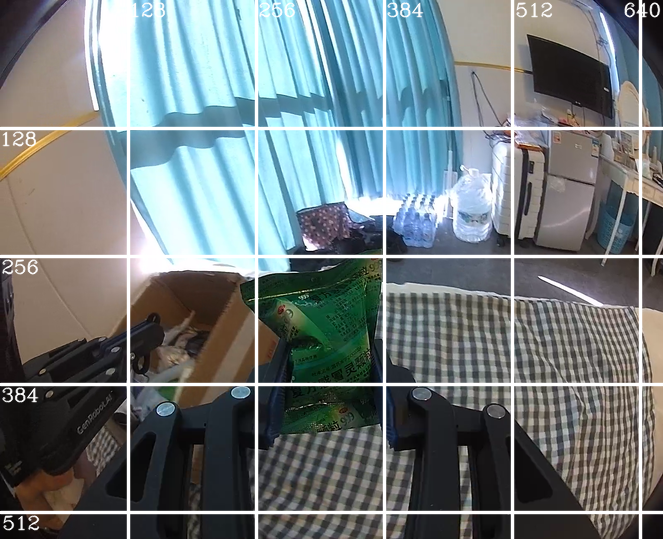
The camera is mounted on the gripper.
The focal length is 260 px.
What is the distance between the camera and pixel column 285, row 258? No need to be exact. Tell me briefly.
135 centimetres from the camera.
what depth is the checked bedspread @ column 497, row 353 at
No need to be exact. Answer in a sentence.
It's 30 centimetres away.
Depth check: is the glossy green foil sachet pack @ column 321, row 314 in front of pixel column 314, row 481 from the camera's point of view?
yes
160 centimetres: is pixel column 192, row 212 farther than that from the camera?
no
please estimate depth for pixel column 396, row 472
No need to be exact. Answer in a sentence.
I'd estimate 23 centimetres.
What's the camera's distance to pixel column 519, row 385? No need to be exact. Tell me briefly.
About 25 centimetres from the camera.
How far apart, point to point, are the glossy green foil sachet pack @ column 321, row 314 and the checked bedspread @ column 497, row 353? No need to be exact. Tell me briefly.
Roughly 32 centimetres in a straight line.
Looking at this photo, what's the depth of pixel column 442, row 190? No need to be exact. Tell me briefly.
Looks like 174 centimetres.
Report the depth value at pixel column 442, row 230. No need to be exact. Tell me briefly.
Depth: 162 centimetres.
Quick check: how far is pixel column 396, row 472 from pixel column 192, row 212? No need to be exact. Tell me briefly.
Roughly 99 centimetres in a straight line.
